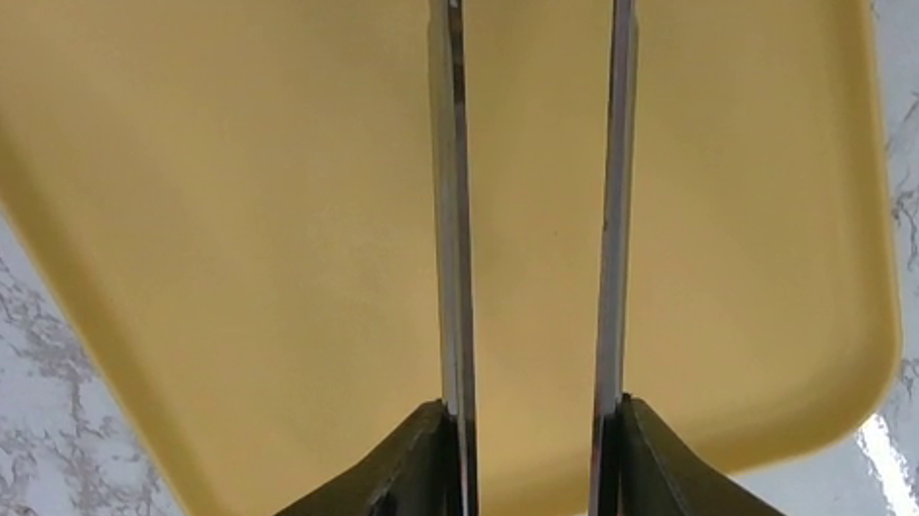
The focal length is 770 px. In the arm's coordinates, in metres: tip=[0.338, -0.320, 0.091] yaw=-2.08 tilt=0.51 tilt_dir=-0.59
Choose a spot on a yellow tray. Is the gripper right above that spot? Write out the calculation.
Yellow tray: at (170, 47)
Going straight down, the gripper lands at: (521, 291)
Error right in the image ~ -0.087 m
Error up in the image ~ 0.067 m
Image right, in the arm's axes = (cos(yaw), sin(yaw)) = (cos(-2.08), sin(-2.08)) = (-0.487, -0.873)
Image up, in the arm's axes = (-sin(yaw), cos(yaw)) = (0.873, -0.487)
Move = error right * image right + error up * image up = -0.087 * (-0.487, -0.873) + 0.067 * (0.873, -0.487) = (0.101, 0.043) m
New position = tip + move = (0.338, -0.320) + (0.101, 0.043) = (0.439, -0.277) m
Distance to move = sqrt(0.101**2 + 0.043**2) = 0.110 m
Lined up (within 0.02 m)? 0.110 >= 0.02, so no
